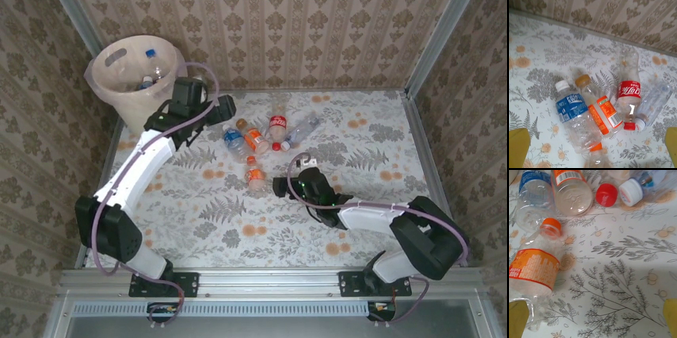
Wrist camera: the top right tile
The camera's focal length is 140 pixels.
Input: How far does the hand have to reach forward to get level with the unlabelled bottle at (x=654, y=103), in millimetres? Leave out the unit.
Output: 303
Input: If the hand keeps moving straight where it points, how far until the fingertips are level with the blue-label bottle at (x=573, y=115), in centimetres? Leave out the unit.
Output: 15.6
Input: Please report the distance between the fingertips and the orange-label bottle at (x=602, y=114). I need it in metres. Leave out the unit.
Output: 0.219
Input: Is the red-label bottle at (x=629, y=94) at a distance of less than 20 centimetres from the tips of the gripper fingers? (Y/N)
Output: N
